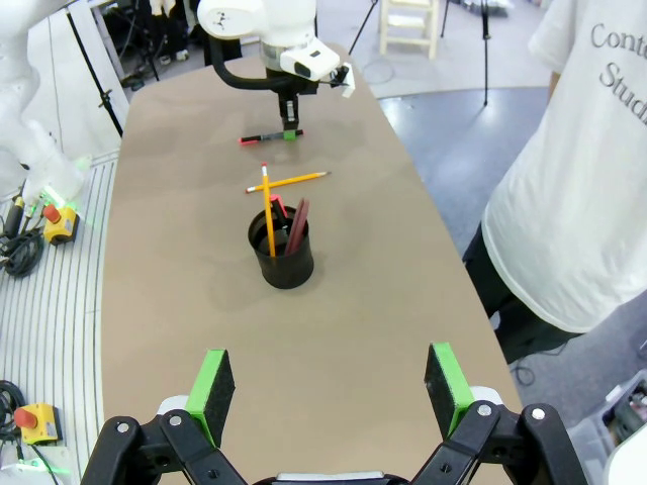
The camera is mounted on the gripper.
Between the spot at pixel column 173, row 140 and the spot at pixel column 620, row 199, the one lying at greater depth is the spot at pixel column 173, row 140.
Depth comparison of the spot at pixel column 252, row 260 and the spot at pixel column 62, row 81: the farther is the spot at pixel column 62, row 81.
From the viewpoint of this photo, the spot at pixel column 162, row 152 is 72.5 cm away.
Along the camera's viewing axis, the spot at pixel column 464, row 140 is 201.4 cm out.
